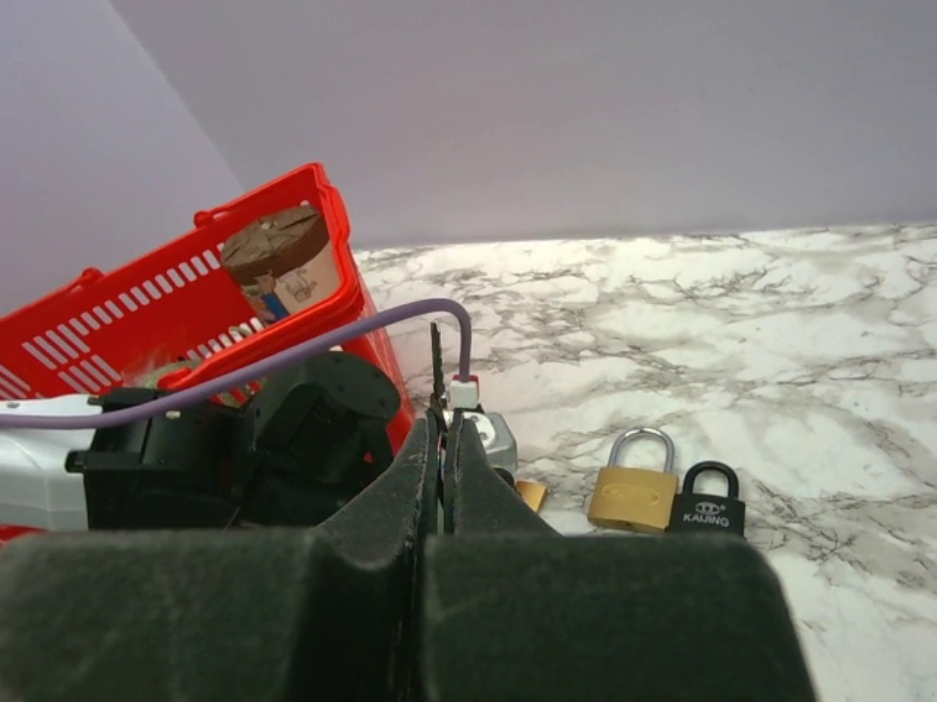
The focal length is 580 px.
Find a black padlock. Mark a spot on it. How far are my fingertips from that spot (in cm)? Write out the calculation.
Where the fingertips would meet: at (448, 430), depth ≈ 14.9 cm
Black padlock: at (697, 511), depth ≈ 43.5 cm
Forward = object depth − fingertip depth = 43.5 − 14.9 = 28.6 cm
Right of the fingertips ≈ 17.7 cm
Down from the fingertips ≈ 10.0 cm
Straight-line distance = √(forward² + right² + down²) = √(28.6² + 17.7² + 10.0²) = 35.1 cm
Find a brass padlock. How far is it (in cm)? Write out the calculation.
Location: (633, 497)
Edge pixels: (601, 471), (675, 488)
Apparent span = √((675 − 601)² + (488 − 471)²) = 76 px
Physical span ≈ 6.3 cm
Distance = focal length × physical span / apparent span = 580 × 6.3 / 76 = 48.1 cm
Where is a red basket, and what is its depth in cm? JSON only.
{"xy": [95, 335], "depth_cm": 66.9}
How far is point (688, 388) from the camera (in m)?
0.55
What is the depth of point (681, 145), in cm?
64.5
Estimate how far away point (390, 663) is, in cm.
6.2
